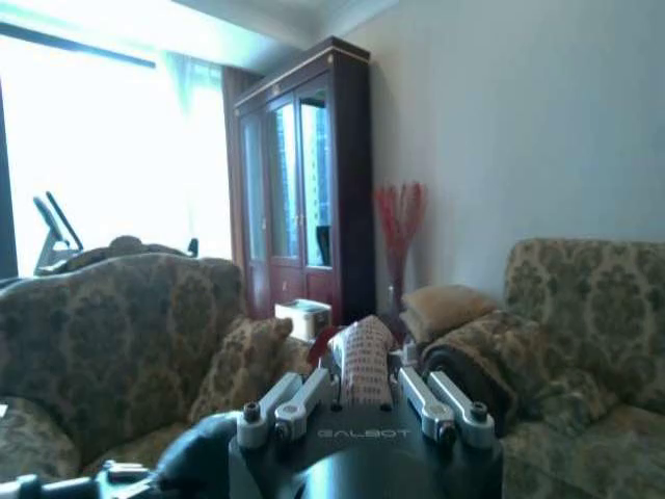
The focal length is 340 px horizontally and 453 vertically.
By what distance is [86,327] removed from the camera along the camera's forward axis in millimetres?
1269

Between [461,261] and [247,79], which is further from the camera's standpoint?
[247,79]

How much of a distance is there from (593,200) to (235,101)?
10.496 feet

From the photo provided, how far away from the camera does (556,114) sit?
72.17 inches

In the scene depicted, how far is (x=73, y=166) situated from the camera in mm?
2926

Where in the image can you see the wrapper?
[366, 362]

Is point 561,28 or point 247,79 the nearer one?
point 561,28

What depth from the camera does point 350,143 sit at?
2603 millimetres

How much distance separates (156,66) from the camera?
332.5cm

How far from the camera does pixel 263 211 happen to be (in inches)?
128.43

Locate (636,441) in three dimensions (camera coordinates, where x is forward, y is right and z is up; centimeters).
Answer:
(115.1, 101.4, -48.2)

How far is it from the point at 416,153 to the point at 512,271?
1012 millimetres

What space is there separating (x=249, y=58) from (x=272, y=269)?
1592 millimetres

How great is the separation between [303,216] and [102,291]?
1.673 m

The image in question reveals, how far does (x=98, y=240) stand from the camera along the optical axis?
301.8 cm

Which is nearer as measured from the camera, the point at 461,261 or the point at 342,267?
the point at 461,261

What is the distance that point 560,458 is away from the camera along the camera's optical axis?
43.37 inches

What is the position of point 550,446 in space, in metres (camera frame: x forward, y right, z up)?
(1.148, 0.723, -0.496)
